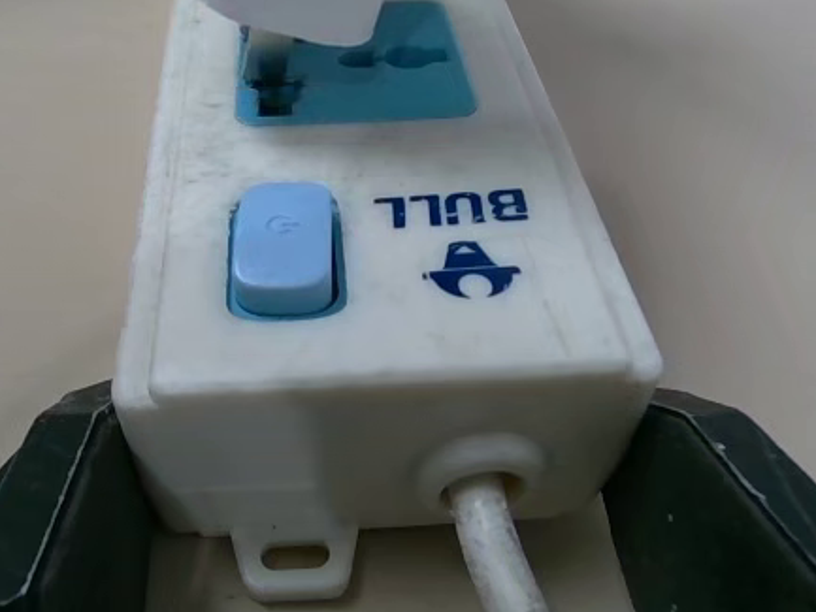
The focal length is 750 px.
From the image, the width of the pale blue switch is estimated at 11mm.
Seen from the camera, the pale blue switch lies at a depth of 82mm.
